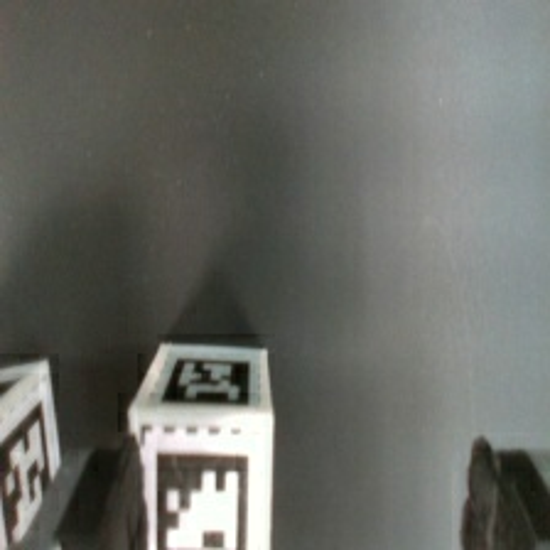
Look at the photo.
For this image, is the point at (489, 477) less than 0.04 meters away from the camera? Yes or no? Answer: No.
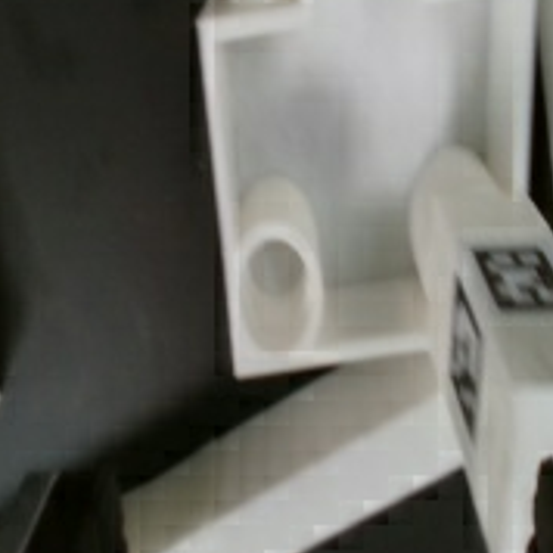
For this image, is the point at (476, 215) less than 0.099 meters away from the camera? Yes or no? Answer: No.
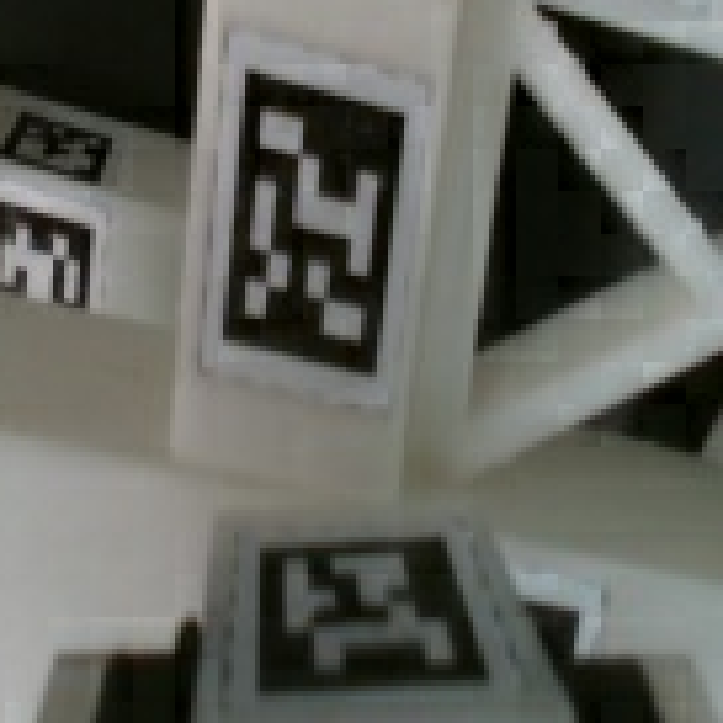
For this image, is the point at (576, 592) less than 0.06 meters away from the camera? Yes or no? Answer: No.
